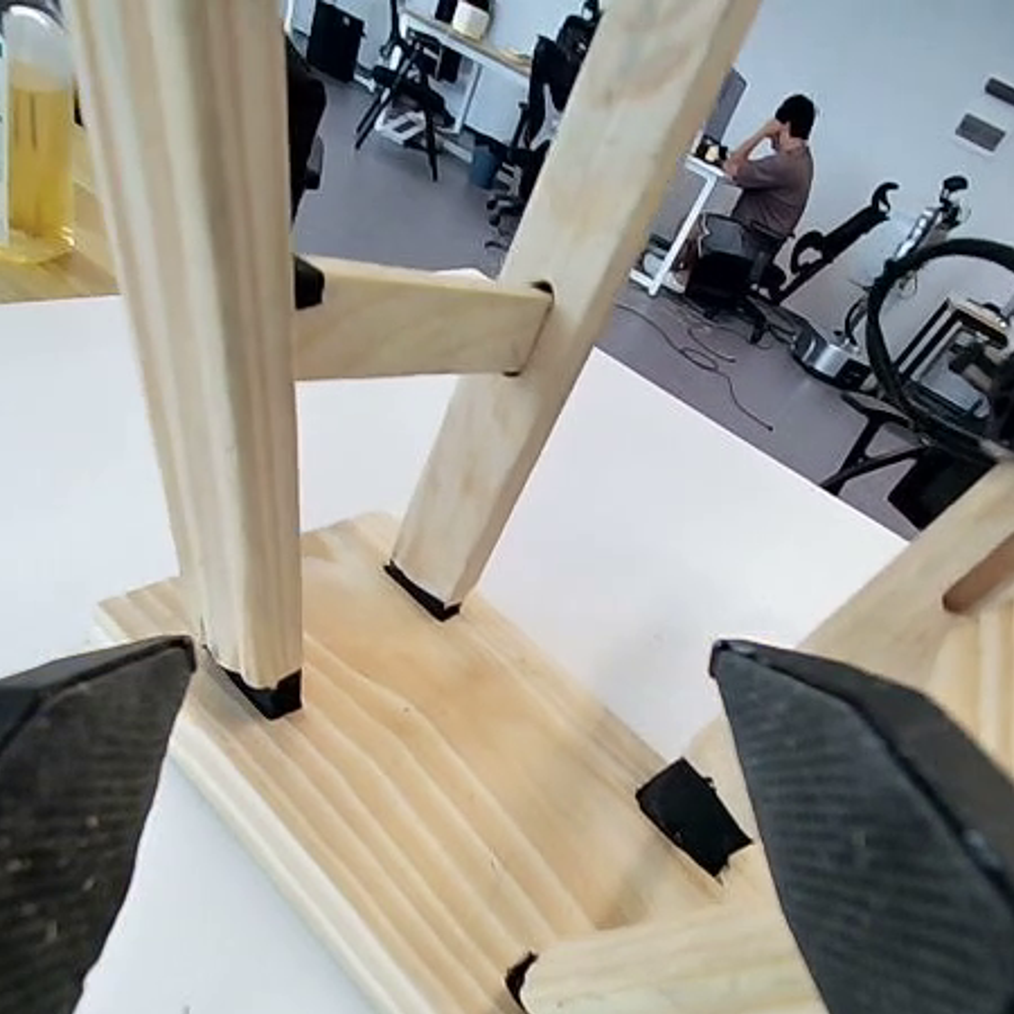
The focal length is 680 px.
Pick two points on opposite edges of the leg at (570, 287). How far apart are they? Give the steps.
True size: about 3.6 cm
Edge pixels: (509, 257), (610, 307)
Size in the image = sqrt((610 - 509)^2 + (307 - 257)^2) = 113 px
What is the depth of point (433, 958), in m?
0.188
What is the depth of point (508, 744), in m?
0.255
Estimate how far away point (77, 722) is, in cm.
6.9
